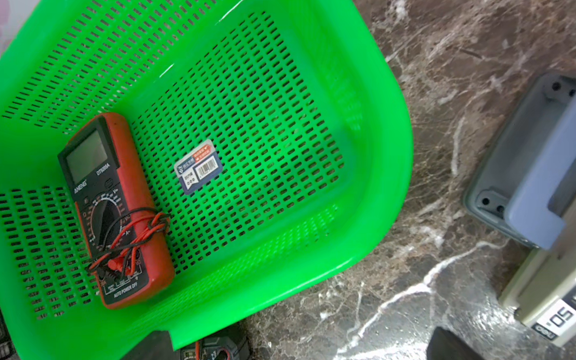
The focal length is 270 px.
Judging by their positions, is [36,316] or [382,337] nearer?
[382,337]

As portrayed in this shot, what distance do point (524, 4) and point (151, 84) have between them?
334 mm

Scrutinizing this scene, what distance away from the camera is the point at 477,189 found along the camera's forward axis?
0.190 m

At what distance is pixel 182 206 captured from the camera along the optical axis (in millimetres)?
296

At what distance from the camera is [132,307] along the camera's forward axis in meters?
0.301

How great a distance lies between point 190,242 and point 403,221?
21.5cm

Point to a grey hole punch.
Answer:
(569, 184)

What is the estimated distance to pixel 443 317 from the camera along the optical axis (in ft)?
0.687

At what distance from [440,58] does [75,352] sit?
406mm

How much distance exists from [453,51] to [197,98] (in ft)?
0.765

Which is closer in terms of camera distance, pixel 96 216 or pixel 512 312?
pixel 512 312

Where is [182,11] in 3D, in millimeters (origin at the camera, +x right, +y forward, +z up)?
(-94, 254, 140)

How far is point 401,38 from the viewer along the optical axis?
0.721 feet

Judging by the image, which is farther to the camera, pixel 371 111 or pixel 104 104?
pixel 104 104

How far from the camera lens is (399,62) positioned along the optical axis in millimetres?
220

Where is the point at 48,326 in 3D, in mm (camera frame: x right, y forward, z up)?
(-234, 271, -134)

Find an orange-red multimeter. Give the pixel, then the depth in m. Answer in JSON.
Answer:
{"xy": [115, 208], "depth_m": 0.283}

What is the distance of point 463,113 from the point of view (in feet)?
0.669

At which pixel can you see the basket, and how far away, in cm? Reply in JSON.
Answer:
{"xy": [291, 95], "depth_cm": 24.9}

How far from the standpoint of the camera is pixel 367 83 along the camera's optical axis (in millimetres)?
137
